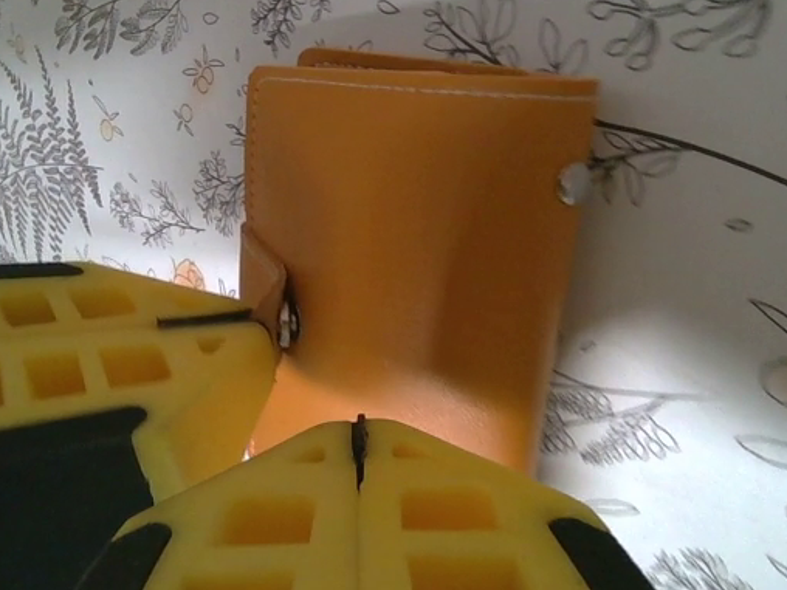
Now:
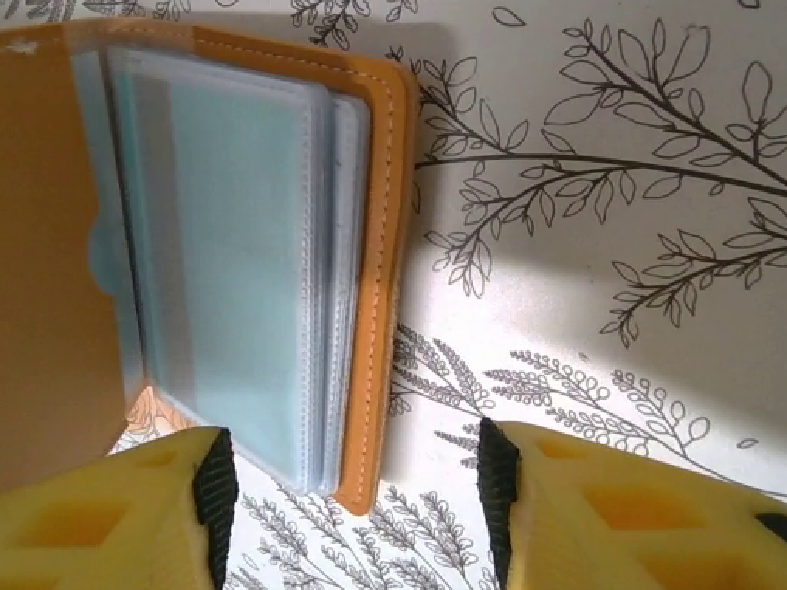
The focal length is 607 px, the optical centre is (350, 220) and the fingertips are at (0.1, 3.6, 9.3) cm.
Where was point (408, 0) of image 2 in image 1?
[324, 3]
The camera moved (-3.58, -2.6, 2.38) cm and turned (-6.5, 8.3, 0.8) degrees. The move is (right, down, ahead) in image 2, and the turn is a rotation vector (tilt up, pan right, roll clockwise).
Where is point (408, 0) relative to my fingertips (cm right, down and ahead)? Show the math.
Match in image 1: (324, 3)
Lens distortion: small
Corrected for the turn = (324, 3) rotated by (6.5, -8.3, -0.8) degrees = (227, -82)
Disparity in x = 227 - 408 = -181 px
Pixels from centre = 227 - 350 = -123 px
Depth = (focal length * move right - pixels from centre * move ahead) / disparity = (607 * (-3.58) - (-123) * 2.38) / (-181) = (-2173.06 - (-292.74)) / (-181) = -1880.32 / (-181) = 10.4 cm
Right of the camera = (x - centre x) * depth / focal length = (408 - 350) * 10.4 / 607 = 1.0 cm
Down from the camera = (y - centre y) * depth / focal length = (0 - 220) * 10.4 / 607 = -3.8 cm
Offset = (right, down, depth) - fingertips = (1.0, -3.8, 10.4) - (0.1, 3.6, 9.3) = (0.9, -7.4, 1.1) cm
Between the fingers? no
